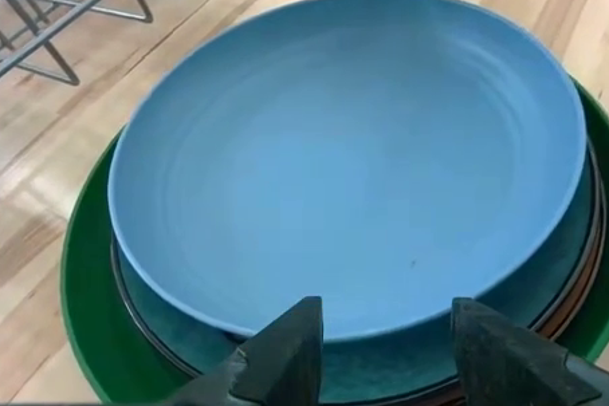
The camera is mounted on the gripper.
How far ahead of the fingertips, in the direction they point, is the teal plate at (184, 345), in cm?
4.2
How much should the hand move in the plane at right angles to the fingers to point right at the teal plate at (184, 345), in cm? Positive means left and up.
+7.2, -3.8
